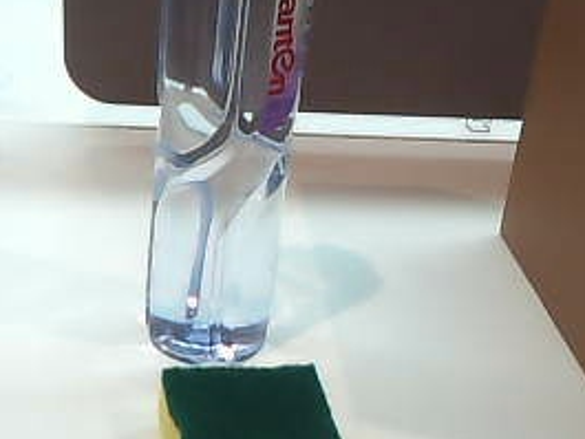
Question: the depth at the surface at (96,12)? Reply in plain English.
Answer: The camera sees the surface at (96,12) at a depth of 0.684 metres.

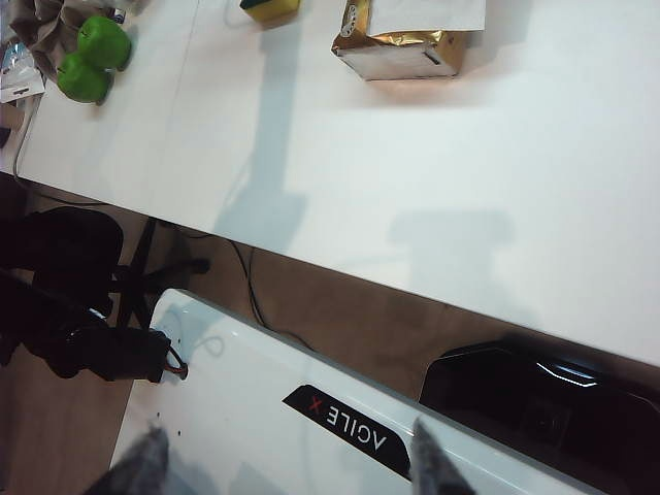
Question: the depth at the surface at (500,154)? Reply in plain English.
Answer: The camera sees the surface at (500,154) at a depth of 0.344 metres.

